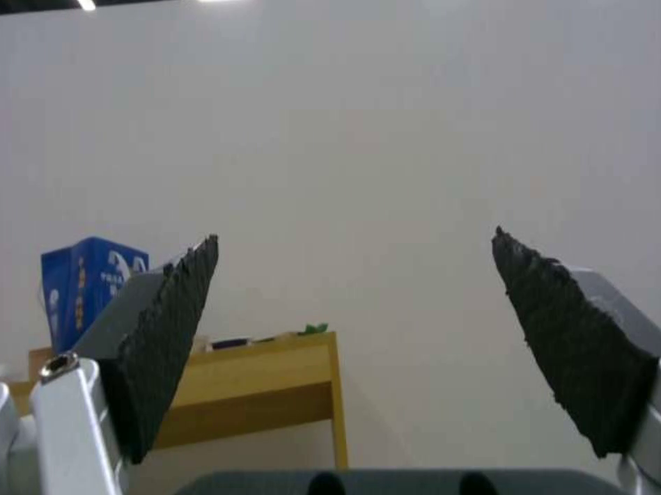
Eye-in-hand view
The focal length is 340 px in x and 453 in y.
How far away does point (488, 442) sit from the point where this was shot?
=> 1.37 meters
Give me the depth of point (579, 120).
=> 1.61 meters
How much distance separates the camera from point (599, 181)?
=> 1.57 meters
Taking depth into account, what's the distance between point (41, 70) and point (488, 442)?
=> 2.37 meters
